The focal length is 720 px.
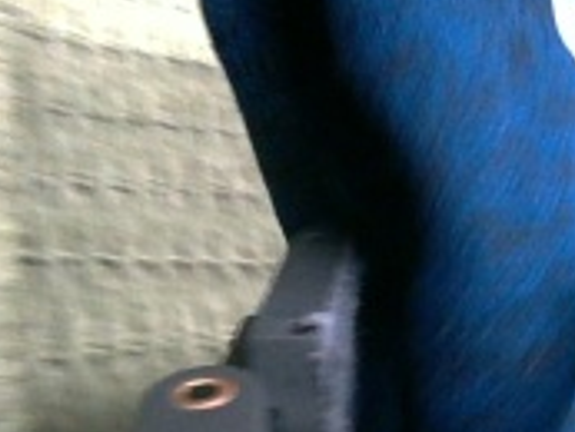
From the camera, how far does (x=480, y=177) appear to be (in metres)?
0.08

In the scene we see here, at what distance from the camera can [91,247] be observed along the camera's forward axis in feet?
0.75

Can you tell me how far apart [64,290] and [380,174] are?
0.15 meters

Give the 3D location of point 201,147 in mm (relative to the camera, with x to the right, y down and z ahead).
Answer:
(-28, -23, 258)

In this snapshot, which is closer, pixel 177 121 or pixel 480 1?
pixel 480 1

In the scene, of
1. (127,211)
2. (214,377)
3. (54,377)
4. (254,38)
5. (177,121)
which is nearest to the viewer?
(214,377)

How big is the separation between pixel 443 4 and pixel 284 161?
31mm

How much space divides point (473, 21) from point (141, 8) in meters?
0.20

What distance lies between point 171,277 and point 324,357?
165mm

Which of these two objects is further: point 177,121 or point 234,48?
point 177,121

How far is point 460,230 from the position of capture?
0.08 meters

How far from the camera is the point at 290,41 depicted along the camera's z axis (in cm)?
9.5

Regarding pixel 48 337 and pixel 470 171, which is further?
pixel 48 337

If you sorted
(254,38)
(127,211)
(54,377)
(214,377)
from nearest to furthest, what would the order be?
(214,377) → (254,38) → (54,377) → (127,211)

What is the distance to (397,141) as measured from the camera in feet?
0.27

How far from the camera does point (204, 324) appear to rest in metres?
0.23

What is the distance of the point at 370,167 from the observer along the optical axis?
9.6cm

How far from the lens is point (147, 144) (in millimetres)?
249

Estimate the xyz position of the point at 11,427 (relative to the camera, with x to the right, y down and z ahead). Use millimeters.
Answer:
(-68, 53, 196)

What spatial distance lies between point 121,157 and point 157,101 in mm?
26

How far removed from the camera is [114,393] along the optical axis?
0.21 meters

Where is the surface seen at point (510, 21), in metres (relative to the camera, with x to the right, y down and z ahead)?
(0.028, -0.025, 0.088)

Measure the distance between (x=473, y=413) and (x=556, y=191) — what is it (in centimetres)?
2.9
